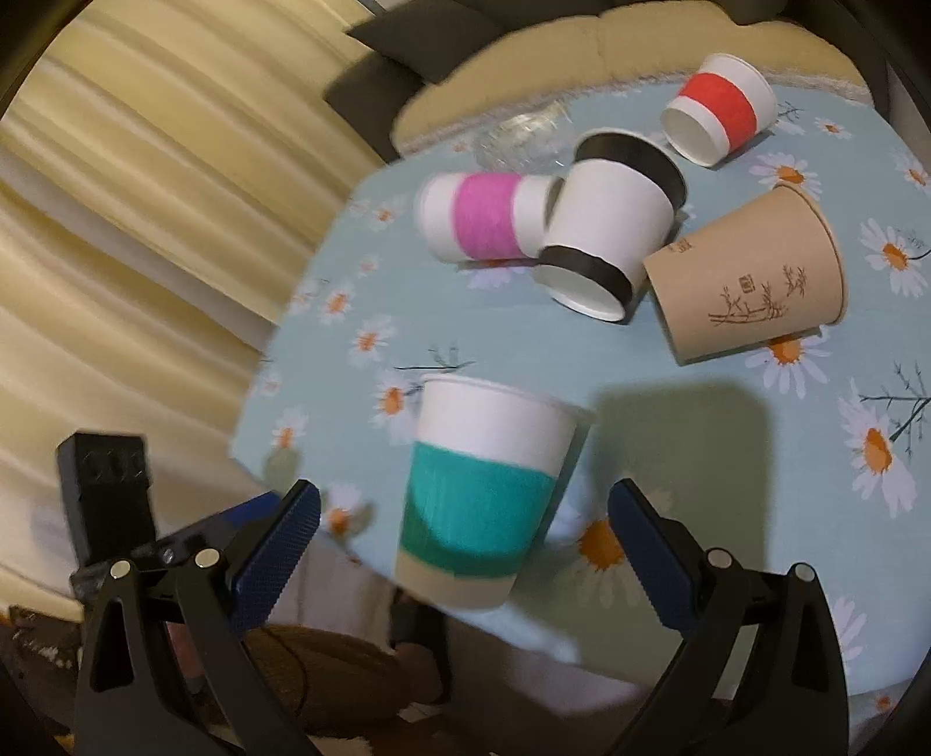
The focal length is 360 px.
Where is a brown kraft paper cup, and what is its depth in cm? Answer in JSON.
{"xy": [725, 292], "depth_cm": 10.7}
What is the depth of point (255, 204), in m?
0.74
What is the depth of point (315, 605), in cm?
82.6
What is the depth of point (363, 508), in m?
0.23
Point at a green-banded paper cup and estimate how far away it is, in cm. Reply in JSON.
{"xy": [493, 445], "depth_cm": 12.8}
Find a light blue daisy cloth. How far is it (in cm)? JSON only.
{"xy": [764, 437], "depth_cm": 11.7}
